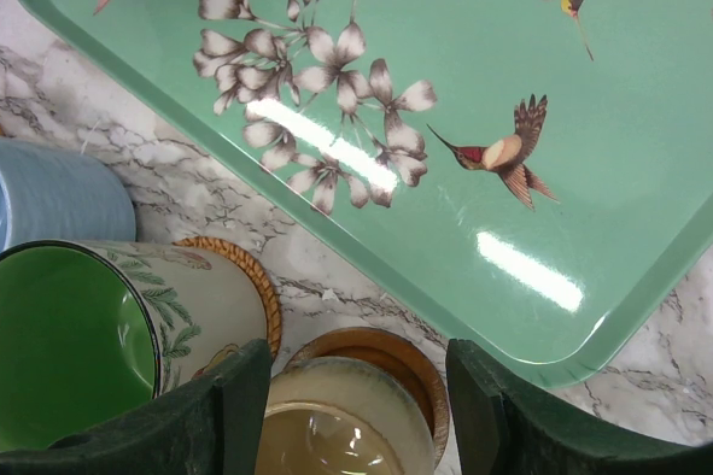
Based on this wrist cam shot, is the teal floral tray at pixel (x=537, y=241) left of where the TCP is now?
no
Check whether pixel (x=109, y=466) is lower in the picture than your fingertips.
yes
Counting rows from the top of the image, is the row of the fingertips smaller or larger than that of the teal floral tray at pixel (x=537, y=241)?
larger
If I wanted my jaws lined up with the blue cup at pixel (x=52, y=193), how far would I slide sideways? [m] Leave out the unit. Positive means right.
-0.160
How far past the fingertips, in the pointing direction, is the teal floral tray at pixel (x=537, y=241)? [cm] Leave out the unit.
11.1
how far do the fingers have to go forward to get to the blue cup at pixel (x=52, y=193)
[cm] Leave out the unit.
11.4
